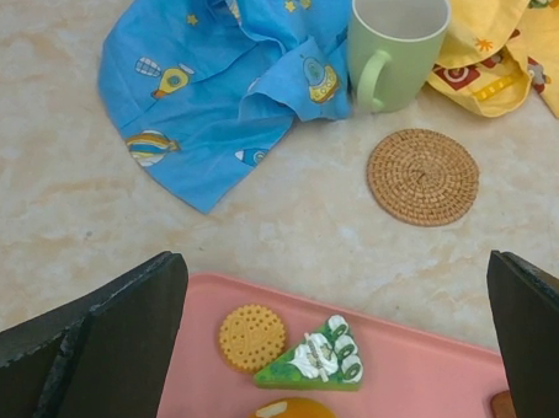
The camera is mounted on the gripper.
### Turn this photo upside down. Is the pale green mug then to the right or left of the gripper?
Left

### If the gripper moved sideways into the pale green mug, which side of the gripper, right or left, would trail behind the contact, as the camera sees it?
Left

